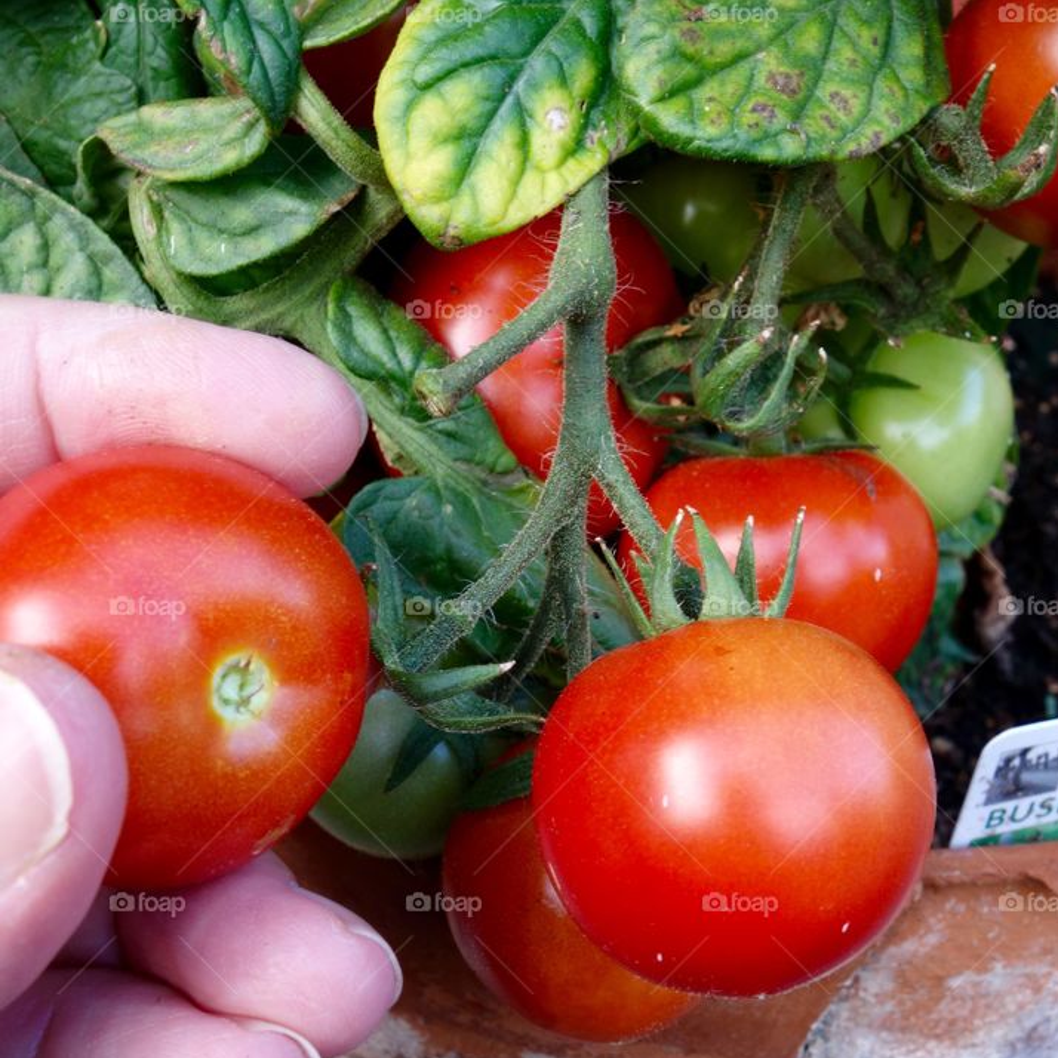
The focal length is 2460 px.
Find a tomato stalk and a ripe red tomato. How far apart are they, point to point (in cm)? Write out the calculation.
Tomato stalk: at (572, 452), depth ≈ 26.3 cm
Ripe red tomato: at (734, 802), depth ≈ 24.9 cm
Offset across the image ≈ 3.9 cm
Depth offset = 26.3 - 24.9 = 1.4 cm
Total distance = sqrt(offset across the image^2 + depth offset^2) = sqrt(3.9^2 + 1.4^2) = 4.1 cm
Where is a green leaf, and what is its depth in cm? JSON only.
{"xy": [519, 58], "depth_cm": 27.2}
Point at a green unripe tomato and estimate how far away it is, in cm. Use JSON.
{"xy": [940, 418], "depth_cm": 33.8}
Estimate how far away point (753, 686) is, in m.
0.25
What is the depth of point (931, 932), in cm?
30.0
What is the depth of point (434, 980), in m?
0.31
